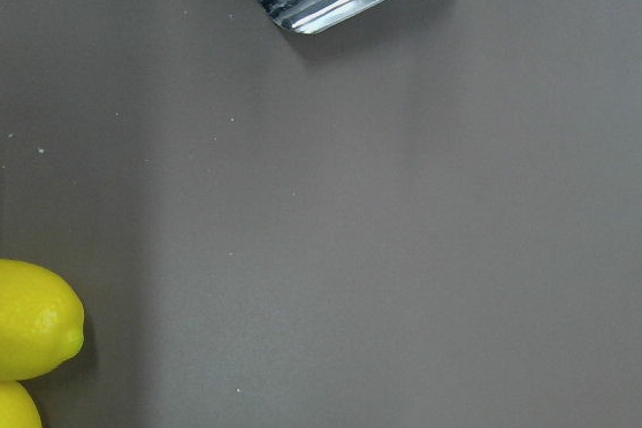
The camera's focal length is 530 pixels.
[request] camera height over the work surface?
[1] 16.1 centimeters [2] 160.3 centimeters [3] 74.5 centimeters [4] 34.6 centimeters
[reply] 4
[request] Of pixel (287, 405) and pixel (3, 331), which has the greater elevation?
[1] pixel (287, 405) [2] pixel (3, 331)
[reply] 2
